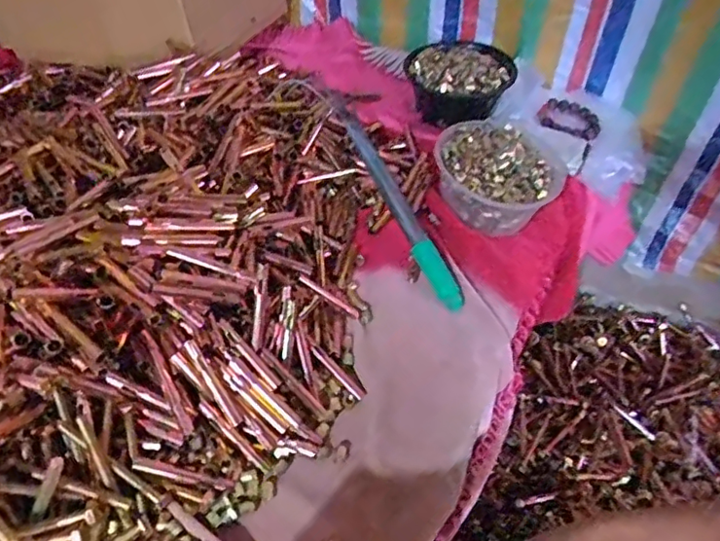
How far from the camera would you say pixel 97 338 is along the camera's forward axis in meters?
0.472

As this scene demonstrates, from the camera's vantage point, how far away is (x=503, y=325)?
646 mm

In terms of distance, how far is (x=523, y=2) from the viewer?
88.4cm

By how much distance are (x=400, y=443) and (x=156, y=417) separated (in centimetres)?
22.6

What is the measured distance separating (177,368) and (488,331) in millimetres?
333

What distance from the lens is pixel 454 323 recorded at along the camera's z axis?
0.647 meters

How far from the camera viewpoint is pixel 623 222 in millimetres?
982

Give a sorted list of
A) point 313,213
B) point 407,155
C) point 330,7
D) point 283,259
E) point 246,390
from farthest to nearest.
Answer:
point 330,7 > point 407,155 > point 313,213 > point 283,259 > point 246,390

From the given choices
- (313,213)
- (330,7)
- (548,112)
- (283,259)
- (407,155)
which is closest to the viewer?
(283,259)

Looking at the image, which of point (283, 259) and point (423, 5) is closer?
point (283, 259)

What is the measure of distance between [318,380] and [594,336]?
70.1 cm

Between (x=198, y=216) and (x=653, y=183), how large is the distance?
775 mm

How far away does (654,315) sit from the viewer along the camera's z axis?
123.0 cm

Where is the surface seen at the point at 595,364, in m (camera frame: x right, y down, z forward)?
(0.429, 0.171, 1.048)

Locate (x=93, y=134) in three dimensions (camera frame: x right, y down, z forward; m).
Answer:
(-0.329, -0.168, 0.712)

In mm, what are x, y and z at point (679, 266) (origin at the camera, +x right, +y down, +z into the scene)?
(595, -8, 1074)

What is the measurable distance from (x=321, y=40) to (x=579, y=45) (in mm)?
450

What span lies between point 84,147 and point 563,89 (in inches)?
29.39

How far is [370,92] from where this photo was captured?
40.96 inches

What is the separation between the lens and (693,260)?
3.437 feet

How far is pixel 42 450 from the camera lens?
0.464 m

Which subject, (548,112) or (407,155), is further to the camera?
(548,112)

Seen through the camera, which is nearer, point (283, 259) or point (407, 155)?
point (283, 259)
